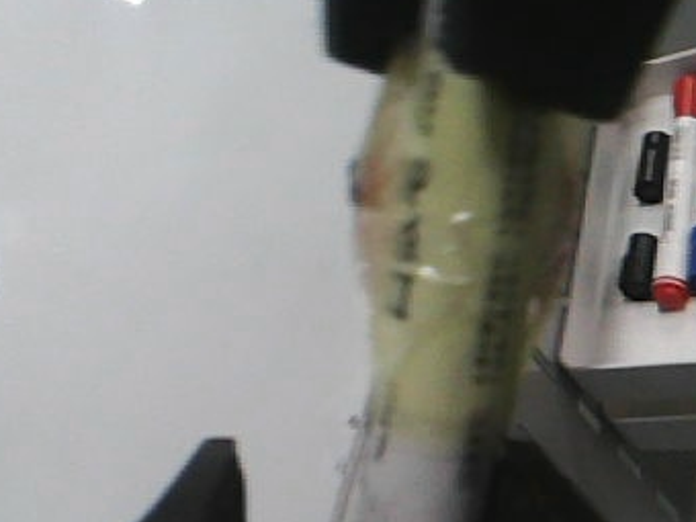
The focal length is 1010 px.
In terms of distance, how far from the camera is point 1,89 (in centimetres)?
33.5

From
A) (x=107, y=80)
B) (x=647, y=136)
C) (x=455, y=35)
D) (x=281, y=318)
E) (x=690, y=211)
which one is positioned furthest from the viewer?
(x=647, y=136)

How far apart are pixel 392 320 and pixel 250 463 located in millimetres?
168

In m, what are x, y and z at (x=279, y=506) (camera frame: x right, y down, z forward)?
(-0.018, 0.064, 0.267)

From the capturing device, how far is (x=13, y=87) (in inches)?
13.24

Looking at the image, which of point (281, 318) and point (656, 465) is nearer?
point (281, 318)

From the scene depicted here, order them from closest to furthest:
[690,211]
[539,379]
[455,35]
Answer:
1. [455,35]
2. [539,379]
3. [690,211]

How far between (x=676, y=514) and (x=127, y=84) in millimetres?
366

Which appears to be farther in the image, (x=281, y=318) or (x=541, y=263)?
(x=281, y=318)

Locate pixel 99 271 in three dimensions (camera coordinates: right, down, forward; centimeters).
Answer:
(-7.4, 0.3, 30.0)

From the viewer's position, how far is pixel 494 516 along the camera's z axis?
12.1 centimetres

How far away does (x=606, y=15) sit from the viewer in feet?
0.33

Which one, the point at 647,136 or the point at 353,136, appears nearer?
the point at 353,136

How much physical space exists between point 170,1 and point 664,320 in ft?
0.87

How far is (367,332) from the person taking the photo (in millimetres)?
299

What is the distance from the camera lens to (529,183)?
105 millimetres

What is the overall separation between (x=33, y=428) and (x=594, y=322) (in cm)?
29.2

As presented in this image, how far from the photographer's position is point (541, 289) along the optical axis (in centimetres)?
11.3

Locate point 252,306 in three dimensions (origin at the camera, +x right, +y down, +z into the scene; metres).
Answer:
(-0.028, 0.013, 0.300)

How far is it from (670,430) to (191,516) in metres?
0.41

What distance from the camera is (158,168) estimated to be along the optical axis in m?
0.33

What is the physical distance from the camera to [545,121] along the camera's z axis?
10.4 cm

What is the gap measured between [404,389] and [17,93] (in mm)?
258
